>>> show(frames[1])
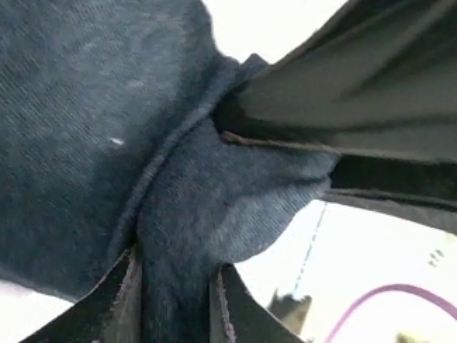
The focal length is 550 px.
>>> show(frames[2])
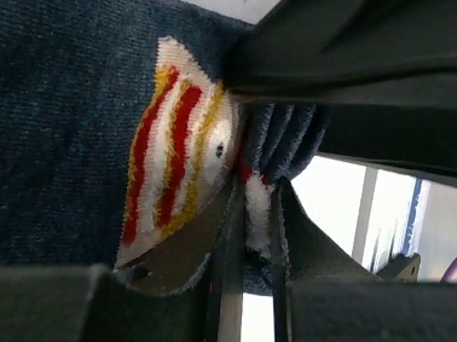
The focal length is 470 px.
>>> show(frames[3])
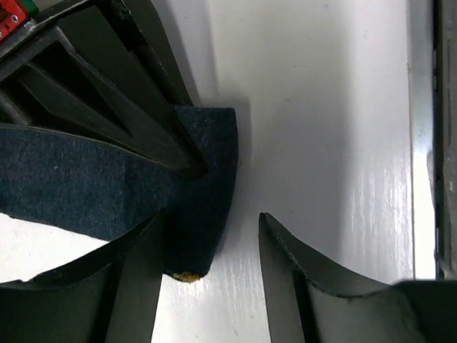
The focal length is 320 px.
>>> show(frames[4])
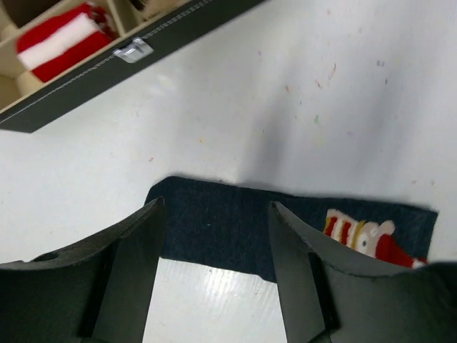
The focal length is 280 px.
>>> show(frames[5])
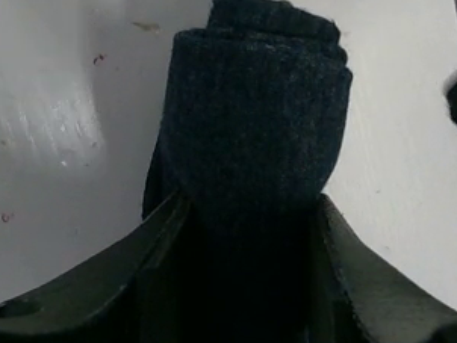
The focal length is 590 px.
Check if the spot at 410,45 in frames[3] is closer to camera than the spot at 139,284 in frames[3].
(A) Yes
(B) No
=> (B) No
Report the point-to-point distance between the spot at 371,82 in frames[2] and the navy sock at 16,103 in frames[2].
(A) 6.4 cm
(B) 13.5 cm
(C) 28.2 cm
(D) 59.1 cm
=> (A) 6.4 cm
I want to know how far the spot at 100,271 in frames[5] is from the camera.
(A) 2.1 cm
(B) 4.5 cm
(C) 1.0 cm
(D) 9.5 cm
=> (D) 9.5 cm
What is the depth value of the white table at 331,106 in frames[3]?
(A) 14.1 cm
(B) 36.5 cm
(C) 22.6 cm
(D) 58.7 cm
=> (A) 14.1 cm
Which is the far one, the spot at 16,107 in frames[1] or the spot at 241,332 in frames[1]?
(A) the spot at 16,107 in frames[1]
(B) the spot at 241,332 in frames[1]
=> (A) the spot at 16,107 in frames[1]
